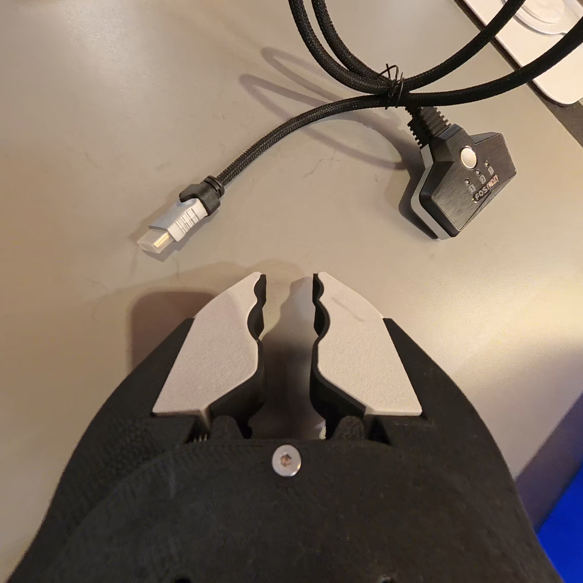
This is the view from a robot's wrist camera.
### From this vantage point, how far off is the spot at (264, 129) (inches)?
6.9 in

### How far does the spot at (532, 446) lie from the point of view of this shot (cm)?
15.7 cm

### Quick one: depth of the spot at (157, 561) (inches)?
1.5 in

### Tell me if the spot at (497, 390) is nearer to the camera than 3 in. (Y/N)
N

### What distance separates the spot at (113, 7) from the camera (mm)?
175 mm

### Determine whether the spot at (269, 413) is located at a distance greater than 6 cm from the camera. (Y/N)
Y

